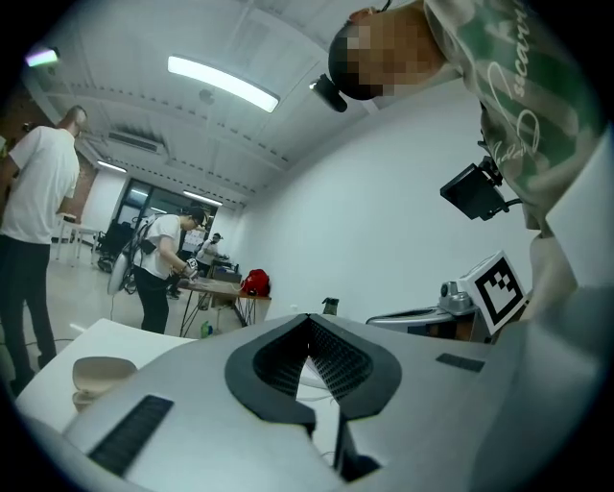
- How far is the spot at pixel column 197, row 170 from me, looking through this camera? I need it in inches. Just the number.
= 116.2
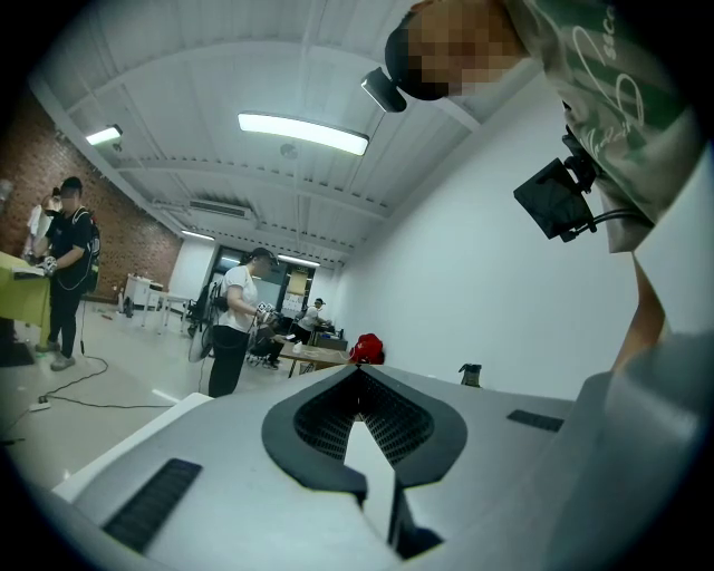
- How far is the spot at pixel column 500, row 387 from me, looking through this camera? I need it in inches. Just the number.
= 22.2
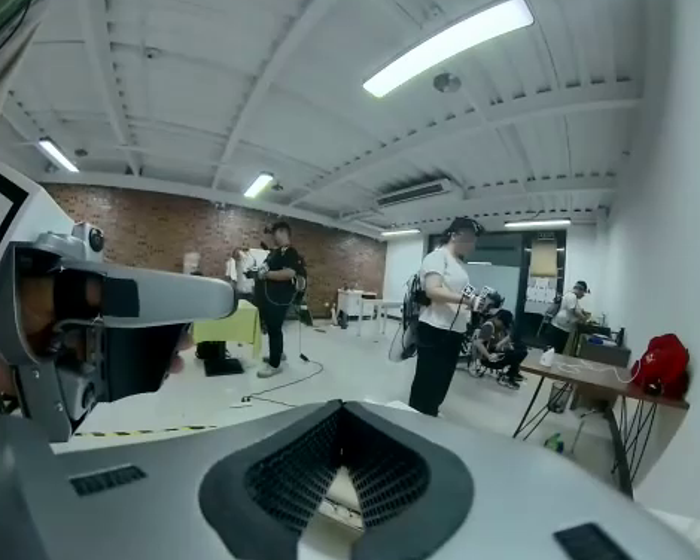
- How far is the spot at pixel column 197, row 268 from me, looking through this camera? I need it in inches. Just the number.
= 150.6
